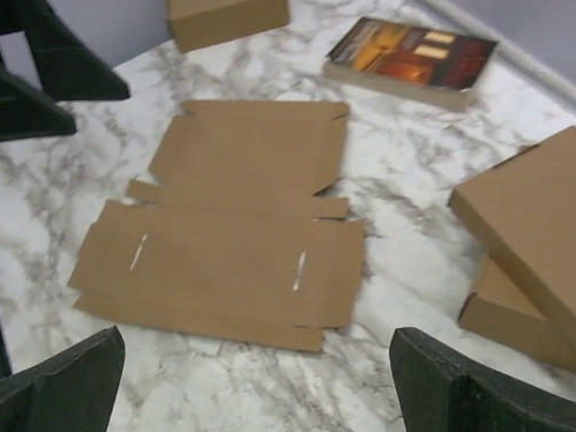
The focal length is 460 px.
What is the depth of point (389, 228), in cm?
49.8
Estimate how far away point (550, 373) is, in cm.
39.9
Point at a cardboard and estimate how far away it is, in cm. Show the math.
Position in the image: (201, 23)
Edges: (170, 25), (284, 25)
Size in the image = 284 - 170 = 114 px
Actual size: about 17.5 cm
Distance from the camera = focal length * actual size / size in the image = 460 * 17.5 / 114 = 70.6 cm
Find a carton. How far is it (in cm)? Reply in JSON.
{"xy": [230, 253], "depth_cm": 51.5}
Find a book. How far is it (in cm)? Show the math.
Position in the image: (421, 64)
Edges: (339, 42), (480, 77)
Size in the image = sqrt((480 - 339)^2 + (77 - 42)^2) = 145 px
Actual size: about 19.7 cm
Distance from the camera = focal length * actual size / size in the image = 460 * 19.7 / 145 = 62.5 cm
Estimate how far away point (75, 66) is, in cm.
34.9
